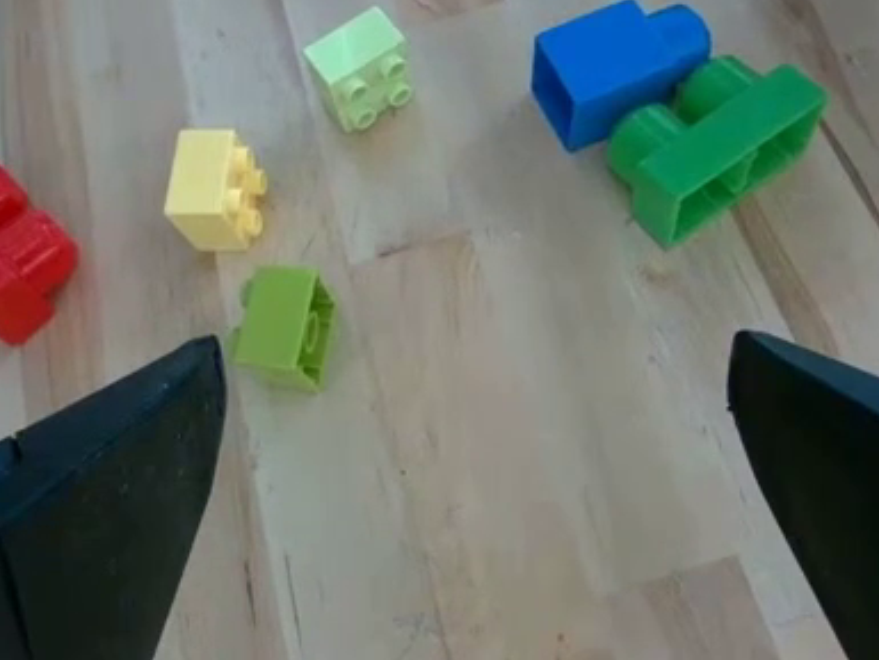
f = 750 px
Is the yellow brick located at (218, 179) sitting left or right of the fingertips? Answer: Left
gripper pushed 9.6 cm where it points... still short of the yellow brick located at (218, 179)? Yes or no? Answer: Yes
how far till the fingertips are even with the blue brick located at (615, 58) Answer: 16.0 cm
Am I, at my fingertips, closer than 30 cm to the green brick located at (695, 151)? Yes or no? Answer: Yes
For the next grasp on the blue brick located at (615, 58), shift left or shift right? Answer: Right
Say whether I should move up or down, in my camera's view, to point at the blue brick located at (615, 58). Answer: Up
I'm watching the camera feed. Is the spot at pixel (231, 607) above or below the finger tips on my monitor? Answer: Below
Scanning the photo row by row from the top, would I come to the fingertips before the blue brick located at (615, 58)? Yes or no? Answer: No
